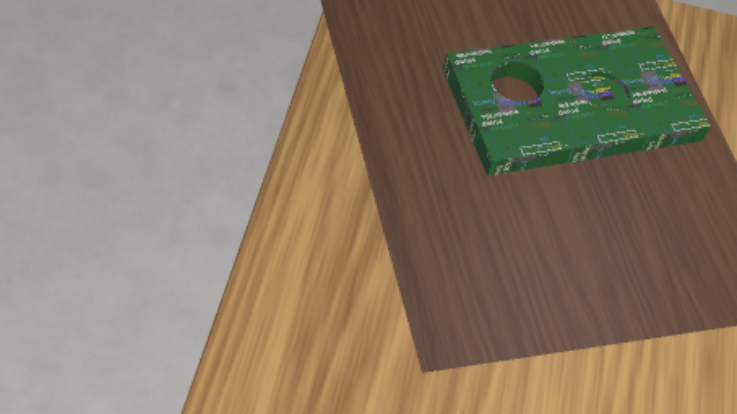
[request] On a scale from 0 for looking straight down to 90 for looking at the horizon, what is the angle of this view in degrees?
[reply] 36 deg.
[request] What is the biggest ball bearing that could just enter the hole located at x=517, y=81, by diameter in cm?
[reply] 4.7 cm.
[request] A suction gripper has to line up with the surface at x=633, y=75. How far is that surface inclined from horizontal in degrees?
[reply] 0 deg.
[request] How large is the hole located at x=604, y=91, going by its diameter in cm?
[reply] 4.5 cm.
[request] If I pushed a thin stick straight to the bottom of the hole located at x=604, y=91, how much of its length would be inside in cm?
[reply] 0.5 cm.
